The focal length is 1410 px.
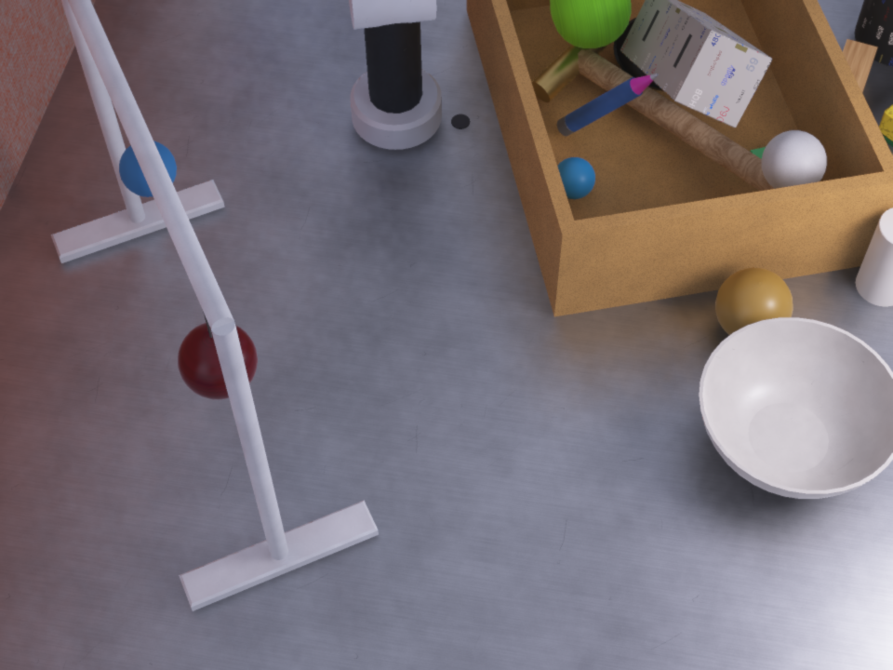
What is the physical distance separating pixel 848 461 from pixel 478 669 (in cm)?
35.7

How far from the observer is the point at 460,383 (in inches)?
48.54

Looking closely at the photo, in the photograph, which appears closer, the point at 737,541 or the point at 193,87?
the point at 737,541

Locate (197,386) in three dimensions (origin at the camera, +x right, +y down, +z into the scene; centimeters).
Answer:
(-17.5, 3.6, 99.2)

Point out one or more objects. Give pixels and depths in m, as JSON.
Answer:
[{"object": "coin", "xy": [460, 121], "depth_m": 1.400}]

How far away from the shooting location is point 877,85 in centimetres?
142.6

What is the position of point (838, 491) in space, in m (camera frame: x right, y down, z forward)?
(0.307, 0.123, 1.104)

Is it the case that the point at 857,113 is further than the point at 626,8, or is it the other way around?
the point at 626,8

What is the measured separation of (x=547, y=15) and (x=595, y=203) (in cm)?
25.5

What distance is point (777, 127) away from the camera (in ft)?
4.563

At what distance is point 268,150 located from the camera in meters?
1.383

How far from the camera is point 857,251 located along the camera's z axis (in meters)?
1.279

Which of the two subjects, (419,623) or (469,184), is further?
(469,184)

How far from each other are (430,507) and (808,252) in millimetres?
414

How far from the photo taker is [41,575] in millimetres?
1135

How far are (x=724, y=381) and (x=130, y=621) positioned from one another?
528mm

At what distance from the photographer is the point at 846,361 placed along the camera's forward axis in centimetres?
119.8

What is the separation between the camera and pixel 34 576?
3.724 feet
